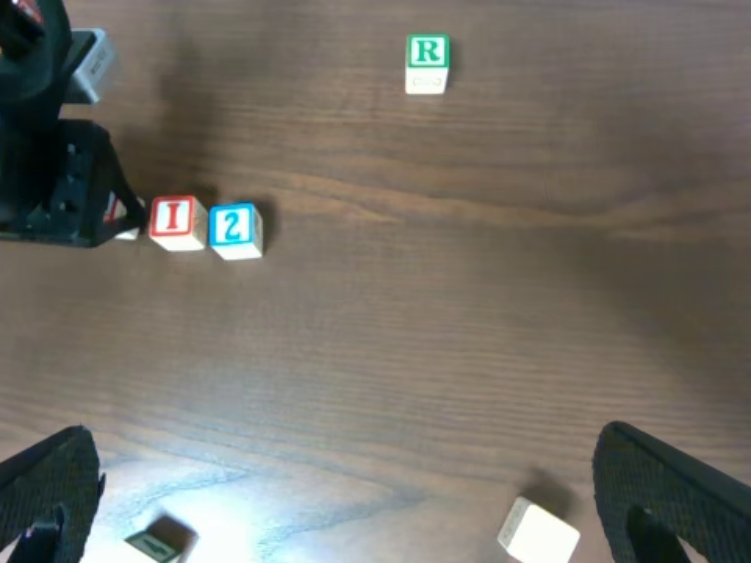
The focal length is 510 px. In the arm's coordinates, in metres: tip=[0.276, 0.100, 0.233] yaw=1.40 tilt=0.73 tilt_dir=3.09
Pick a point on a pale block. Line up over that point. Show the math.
Pale block: pixel (237, 221)
Where the gripper would land: (377, 443)
Gap right in the picture ≈ -0.093 m
Gap up in the picture ≈ 0.142 m
Picture right, in the arm's axes = (cos(yaw), sin(yaw)) = (cos(1.40), sin(1.40)) = (0.170, 0.985)
Picture up, in the arm's axes = (-sin(yaw), cos(yaw)) = (-0.985, 0.170)
Move = gap right × picture right + gap up × picture up = -0.093 × (0.170, 0.985) + 0.142 × (-0.985, 0.170) = (-0.156, -0.067) m
New position = tip + move = (0.276, 0.100) + (-0.156, -0.067) = (0.120, 0.033) m
Distance to move = √((-0.156)² + (-0.067)²) = 0.170 m
Lined up already (within 0.02 m)? 0.170 ≥ 0.02, so no
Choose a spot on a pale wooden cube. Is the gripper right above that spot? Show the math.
Pale wooden cube: pixel (177, 232)
Where the gripper would land: (377, 443)
Gap right in the picture ≈ -0.133 m
Gap up in the picture ≈ 0.135 m
Picture right, in the arm's axes = (cos(yaw), sin(yaw)) = (cos(1.40), sin(1.40)) = (0.170, 0.985)
Picture up, in the arm's axes = (-sin(yaw), cos(yaw)) = (-0.985, 0.170)
Move = gap right × picture right + gap up × picture up = -0.133 × (0.170, 0.985) + 0.135 × (-0.985, 0.170) = (-0.156, -0.108) m
New position = tip + move = (0.276, 0.100) + (-0.156, -0.108) = (0.120, -0.008) m
Distance to move = √((-0.156)² + (-0.108)²) = 0.190 m
Lined up (within 0.02 m)? 0.190 ≥ 0.02, so no
